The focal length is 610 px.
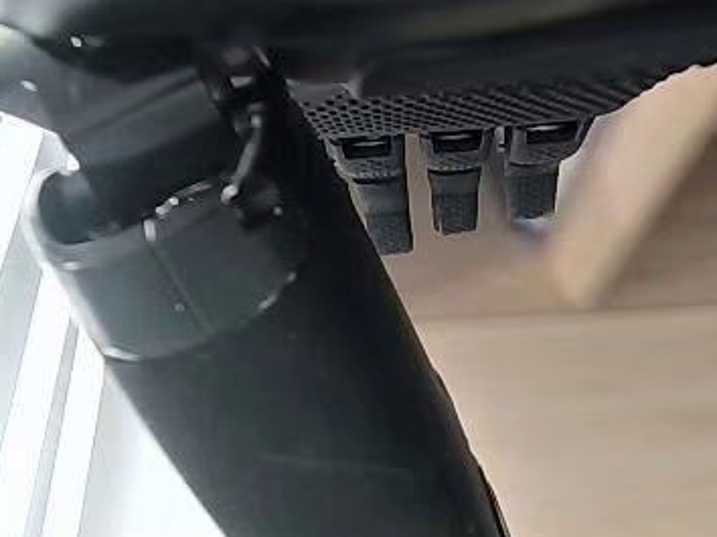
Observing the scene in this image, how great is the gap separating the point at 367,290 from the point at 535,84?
0.030 m

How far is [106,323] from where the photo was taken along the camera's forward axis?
0.062m

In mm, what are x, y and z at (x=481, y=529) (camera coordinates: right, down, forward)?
(16, 34, 79)

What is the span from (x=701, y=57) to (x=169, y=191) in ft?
0.172

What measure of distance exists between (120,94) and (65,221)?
1.4 cm

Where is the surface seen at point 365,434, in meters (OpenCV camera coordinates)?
(0.001, 0.019, 0.068)

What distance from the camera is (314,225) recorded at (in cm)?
6.2

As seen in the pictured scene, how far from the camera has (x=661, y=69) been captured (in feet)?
0.202

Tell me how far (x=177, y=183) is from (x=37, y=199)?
1.6 cm

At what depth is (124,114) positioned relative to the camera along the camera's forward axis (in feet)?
0.183

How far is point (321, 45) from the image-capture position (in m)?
0.053

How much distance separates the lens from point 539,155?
12.1 cm

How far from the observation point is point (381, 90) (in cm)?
6.3

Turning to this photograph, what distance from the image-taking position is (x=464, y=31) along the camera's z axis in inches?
2.02

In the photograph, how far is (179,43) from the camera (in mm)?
55

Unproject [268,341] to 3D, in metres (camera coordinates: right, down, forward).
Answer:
(-0.009, 0.007, 0.062)

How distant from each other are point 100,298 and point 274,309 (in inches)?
0.66

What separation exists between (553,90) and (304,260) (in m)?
0.036
